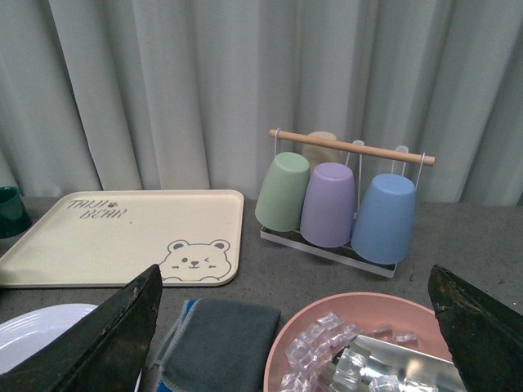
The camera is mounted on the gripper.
<question>Would turning the camera right reduce the error in centring the plate seen at <33, 331>?</question>
<answer>no</answer>
<question>Suppose the cup rack seen at <343, 200> gets bumped leftward in the photo. Does that move it toward the centre?</question>
<answer>yes</answer>
